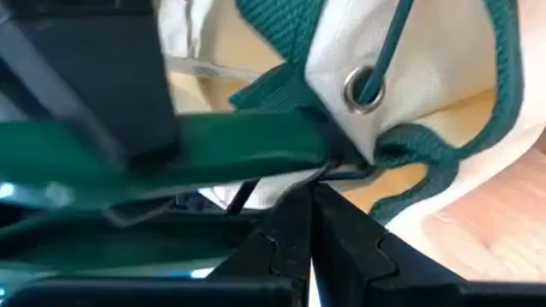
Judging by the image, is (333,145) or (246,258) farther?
(333,145)

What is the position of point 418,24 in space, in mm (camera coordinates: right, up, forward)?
(39, 35, 103)

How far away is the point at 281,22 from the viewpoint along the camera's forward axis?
10.0 cm

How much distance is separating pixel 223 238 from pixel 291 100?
43 millimetres

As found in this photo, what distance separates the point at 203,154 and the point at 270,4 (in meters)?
0.045

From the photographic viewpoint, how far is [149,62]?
8.0 centimetres

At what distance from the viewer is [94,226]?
100 mm

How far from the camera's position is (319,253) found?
0.090 meters

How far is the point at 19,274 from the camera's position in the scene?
0.307 feet

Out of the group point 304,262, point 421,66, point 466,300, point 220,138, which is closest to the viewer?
point 466,300

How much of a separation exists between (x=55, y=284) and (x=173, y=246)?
0.071 m

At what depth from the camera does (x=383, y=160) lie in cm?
11.5

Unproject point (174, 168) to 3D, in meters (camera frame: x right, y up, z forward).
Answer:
(-0.020, -0.003, 0.078)

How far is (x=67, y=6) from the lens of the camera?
0.080m

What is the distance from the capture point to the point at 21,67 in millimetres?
77

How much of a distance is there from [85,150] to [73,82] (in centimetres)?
1.3

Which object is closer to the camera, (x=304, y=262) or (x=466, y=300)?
(x=466, y=300)

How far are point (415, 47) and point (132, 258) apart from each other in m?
0.094

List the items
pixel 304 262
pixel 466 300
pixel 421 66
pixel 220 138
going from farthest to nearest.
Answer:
pixel 421 66 > pixel 220 138 > pixel 304 262 > pixel 466 300

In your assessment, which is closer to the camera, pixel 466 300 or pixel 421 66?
pixel 466 300

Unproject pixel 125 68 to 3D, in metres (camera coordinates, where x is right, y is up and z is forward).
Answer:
(-0.030, 0.017, 0.078)

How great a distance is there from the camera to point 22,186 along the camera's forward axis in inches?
2.73

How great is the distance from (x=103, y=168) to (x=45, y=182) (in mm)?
10
